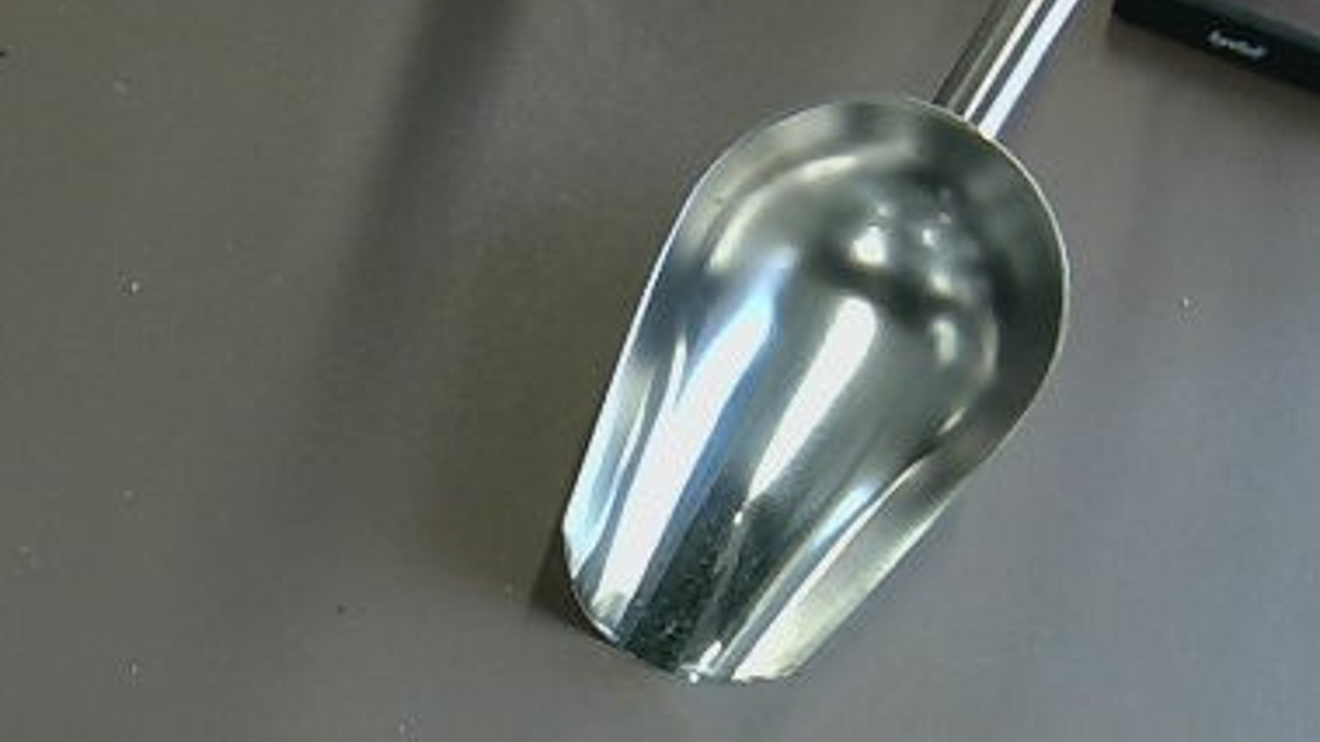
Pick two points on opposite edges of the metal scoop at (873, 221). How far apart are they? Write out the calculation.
Real size ≈ 9.0 cm
Endpoints: (760, 128), (1050, 367)
Size in the image = sqrt((1050 - 760)^2 + (367 - 128)^2) = 376 px
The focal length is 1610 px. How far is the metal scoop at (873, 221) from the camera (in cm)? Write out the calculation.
Depth = focal length * real size / size in the image = 1610 * 9.0 / 376 = 38.5 cm
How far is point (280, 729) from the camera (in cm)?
39.4
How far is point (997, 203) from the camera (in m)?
0.387
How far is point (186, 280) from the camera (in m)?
0.410
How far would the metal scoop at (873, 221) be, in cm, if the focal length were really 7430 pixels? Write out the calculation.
Depth = focal length * real size / size in the image = 7430 * 9.0 / 376 = 177.8 cm
